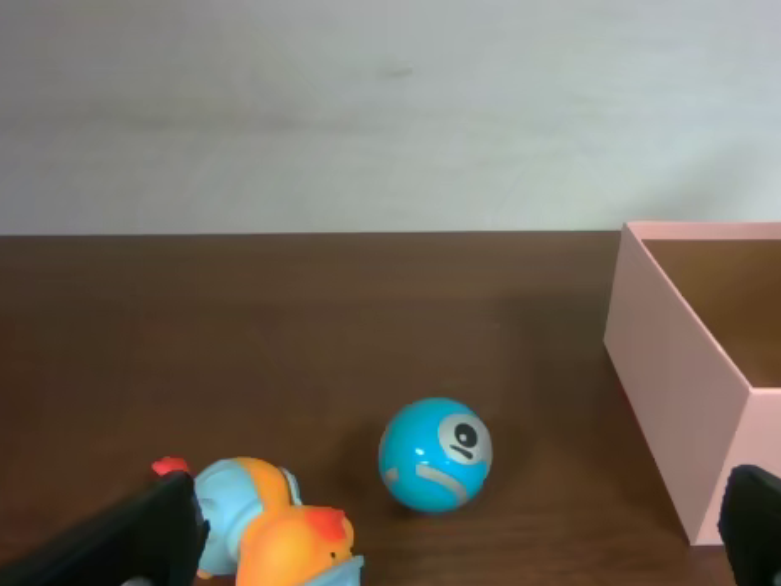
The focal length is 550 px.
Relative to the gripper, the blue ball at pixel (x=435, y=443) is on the left.
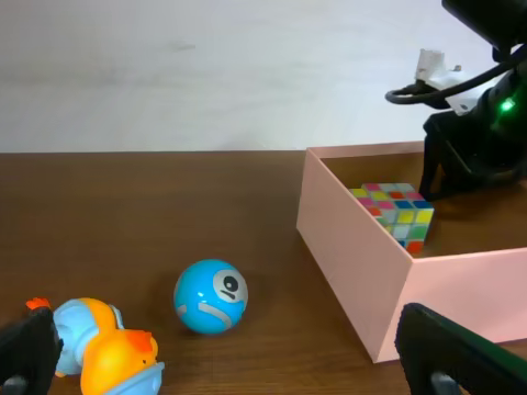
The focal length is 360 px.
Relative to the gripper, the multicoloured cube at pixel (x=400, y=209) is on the right.
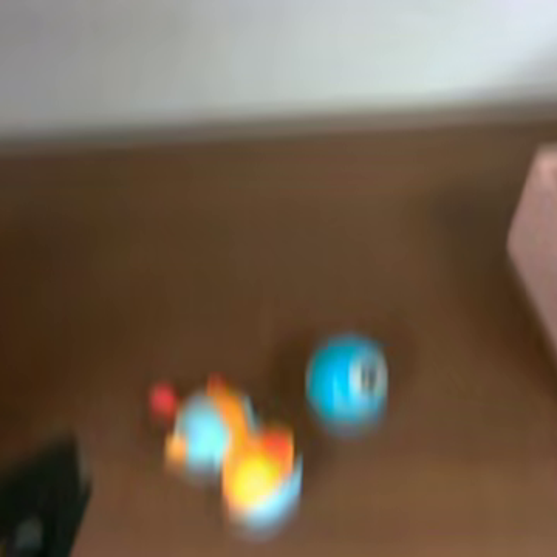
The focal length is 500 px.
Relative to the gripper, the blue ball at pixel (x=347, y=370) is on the right.
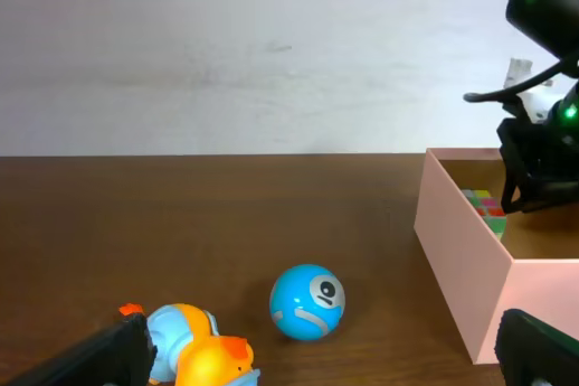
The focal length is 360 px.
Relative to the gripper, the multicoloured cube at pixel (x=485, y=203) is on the right.
